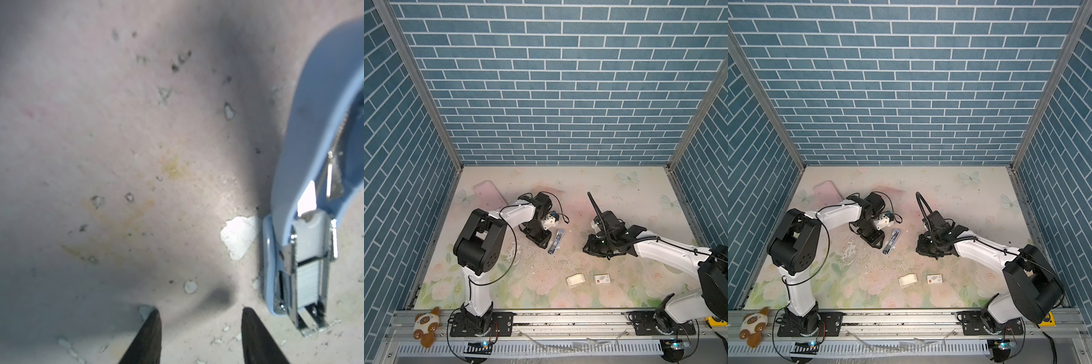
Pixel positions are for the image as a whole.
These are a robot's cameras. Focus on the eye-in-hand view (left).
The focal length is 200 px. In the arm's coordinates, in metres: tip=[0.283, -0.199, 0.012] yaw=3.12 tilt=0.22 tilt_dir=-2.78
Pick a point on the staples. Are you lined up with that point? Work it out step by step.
Staples: pixel (309, 280)
Going straight down, the gripper lands at: (196, 307)
Error right in the picture ~ 0.044 m
Error up in the picture ~ 0.022 m
Picture right, in the arm's axes = (cos(yaw), sin(yaw)) = (cos(3.12), sin(3.12)) = (-1.000, 0.022)
Picture up, in the arm's axes = (-sin(yaw), cos(yaw)) = (-0.022, -1.000)
Move = error right * picture right + error up * picture up = 0.044 * (-1.000, 0.022) + 0.022 * (-0.022, -1.000) = (-0.044, -0.021) m
Target = tip + move = (0.283, -0.199) + (-0.044, -0.021) = (0.239, -0.220) m
Distance to move = sqrt((-0.044)**2 + (-0.021)**2) = 0.049 m
Lined up (within 0.02 m)? 0.049 >= 0.02, so no
